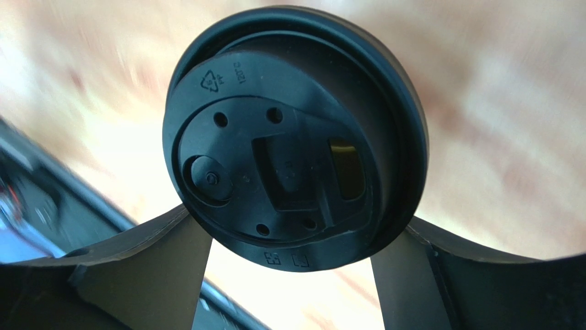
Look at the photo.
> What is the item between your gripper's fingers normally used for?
Covering a takeaway drink cup
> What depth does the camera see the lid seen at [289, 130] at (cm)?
8.0 centimetres.
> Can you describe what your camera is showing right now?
A black plastic cup lid with an open sip hole is seen from above, between two dark gripper fingers. Behind it is a blurry, light wood-toned surface with pale streaks of light. At the lower left there is a dark edge with a bluish patch in the corner.
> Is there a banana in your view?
No, there isn't.
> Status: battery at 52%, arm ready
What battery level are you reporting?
My battery is at 52%.
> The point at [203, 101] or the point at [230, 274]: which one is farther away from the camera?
The point at [230, 274].
